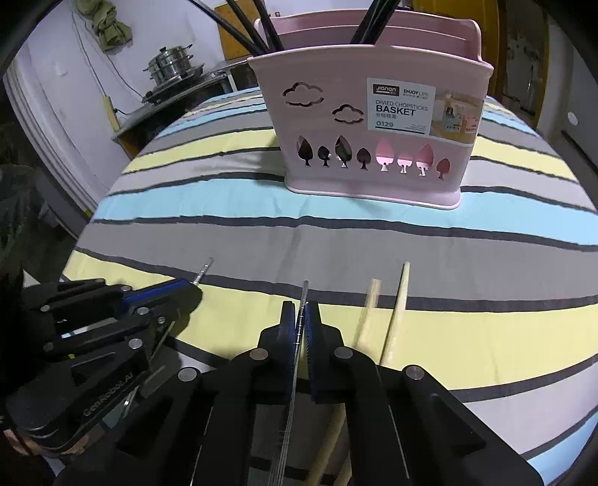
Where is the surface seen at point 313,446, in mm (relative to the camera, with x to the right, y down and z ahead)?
(8, 97, 83)

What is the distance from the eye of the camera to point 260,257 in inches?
5.96

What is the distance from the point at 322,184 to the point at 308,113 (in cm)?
5.8

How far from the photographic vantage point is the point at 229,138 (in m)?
0.263

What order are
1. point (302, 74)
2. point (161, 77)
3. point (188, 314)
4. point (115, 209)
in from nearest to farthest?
point (302, 74) < point (188, 314) < point (115, 209) < point (161, 77)

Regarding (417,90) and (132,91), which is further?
(132,91)

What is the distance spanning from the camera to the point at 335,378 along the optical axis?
0.228ft

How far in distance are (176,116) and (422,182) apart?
55.85 inches

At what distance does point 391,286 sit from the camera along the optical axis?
12.2cm

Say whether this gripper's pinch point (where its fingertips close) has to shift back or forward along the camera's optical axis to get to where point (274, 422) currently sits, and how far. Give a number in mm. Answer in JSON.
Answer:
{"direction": "back", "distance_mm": 36}

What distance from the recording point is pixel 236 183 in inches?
7.92

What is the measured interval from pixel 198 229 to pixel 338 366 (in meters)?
0.155

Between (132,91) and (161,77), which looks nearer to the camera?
(161,77)

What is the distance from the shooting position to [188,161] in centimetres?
25.5

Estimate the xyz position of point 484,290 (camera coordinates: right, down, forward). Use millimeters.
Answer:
(114, 24, 103)

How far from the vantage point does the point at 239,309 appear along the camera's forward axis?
134 millimetres

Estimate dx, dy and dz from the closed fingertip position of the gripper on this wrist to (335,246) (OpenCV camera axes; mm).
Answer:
(23, -39, 15)

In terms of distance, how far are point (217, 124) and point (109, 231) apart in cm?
22.4

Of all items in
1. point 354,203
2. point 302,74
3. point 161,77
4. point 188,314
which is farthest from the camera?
point 161,77

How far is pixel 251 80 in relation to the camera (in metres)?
1.102

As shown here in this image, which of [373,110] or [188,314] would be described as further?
[188,314]

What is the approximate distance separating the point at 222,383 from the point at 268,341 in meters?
0.030

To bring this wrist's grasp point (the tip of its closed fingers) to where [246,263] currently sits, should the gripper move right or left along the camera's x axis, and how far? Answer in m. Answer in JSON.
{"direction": "left", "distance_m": 0.035}

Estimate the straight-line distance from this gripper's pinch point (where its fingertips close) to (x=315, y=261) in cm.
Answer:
3.4

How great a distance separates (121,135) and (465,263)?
152.2 centimetres

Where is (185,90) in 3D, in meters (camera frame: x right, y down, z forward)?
(-0.545, -0.785, 0.825)

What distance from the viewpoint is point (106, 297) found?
106mm
